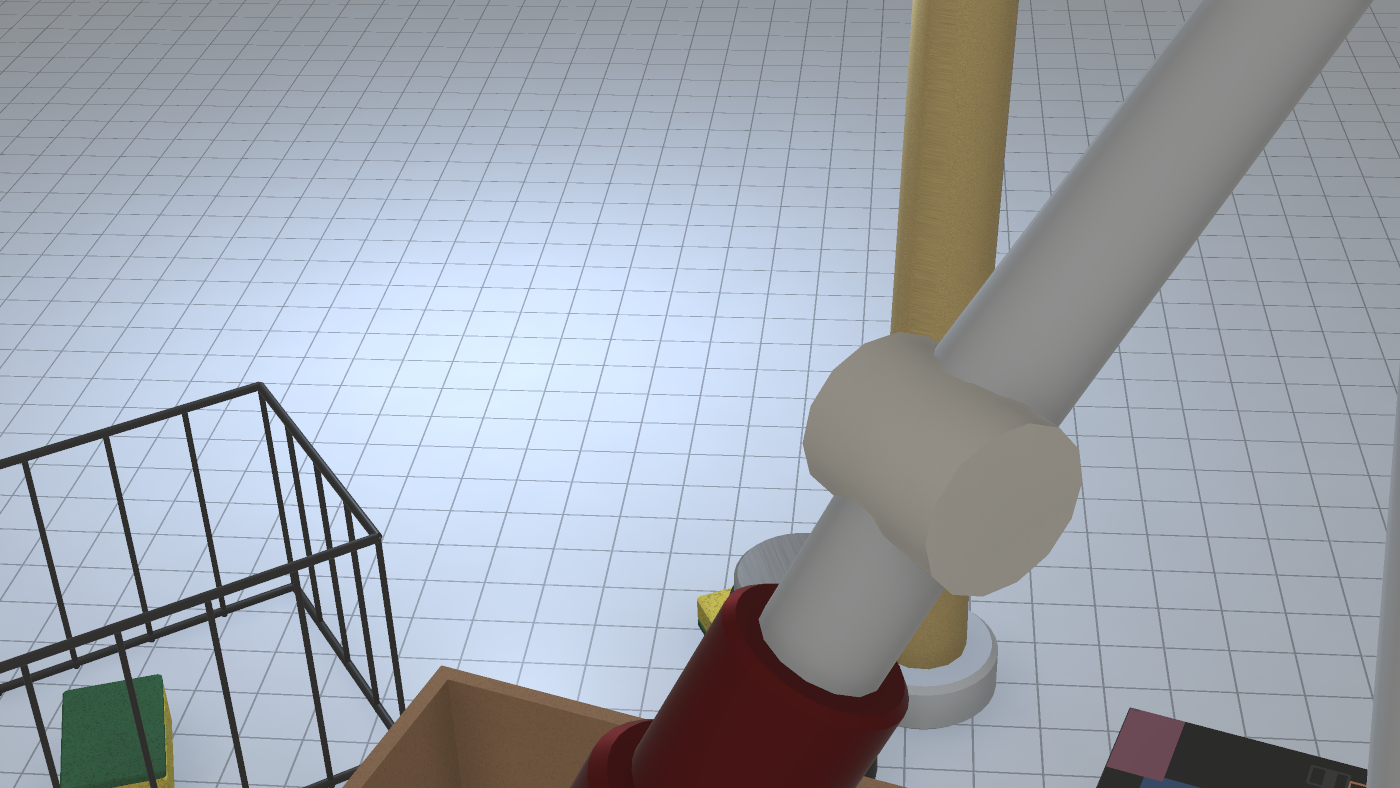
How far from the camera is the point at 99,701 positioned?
1.230 metres

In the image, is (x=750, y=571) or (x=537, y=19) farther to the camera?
(x=537, y=19)

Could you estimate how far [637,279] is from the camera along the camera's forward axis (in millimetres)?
1748

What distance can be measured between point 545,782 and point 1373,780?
45.4 cm

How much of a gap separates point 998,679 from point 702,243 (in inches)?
25.18

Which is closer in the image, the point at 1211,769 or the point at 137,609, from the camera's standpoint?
the point at 1211,769

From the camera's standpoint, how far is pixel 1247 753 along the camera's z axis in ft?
3.621

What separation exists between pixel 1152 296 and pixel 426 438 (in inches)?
41.01

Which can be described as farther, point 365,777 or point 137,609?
point 137,609

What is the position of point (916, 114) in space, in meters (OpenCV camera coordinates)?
(0.118, -0.153, 1.089)

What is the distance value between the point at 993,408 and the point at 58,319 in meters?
1.353

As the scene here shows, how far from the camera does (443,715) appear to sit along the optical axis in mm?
1116

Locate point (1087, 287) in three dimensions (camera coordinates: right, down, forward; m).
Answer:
(0.105, -0.029, 0.542)

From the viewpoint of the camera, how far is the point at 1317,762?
109.6cm

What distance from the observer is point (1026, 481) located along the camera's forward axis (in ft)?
1.728

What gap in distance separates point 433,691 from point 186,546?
15.69 inches

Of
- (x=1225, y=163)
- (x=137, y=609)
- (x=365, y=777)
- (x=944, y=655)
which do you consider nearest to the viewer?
(x=1225, y=163)

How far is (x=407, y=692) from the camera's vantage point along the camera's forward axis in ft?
4.224

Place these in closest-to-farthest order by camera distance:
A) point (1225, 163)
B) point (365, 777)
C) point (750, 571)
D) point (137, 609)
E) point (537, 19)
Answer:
1. point (1225, 163)
2. point (365, 777)
3. point (750, 571)
4. point (137, 609)
5. point (537, 19)

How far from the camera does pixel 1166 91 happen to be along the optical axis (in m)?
0.560

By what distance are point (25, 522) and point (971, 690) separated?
70.7cm

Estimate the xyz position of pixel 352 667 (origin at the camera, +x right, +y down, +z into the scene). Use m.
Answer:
(-0.227, 0.178, 1.300)

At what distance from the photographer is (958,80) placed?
3.502 feet
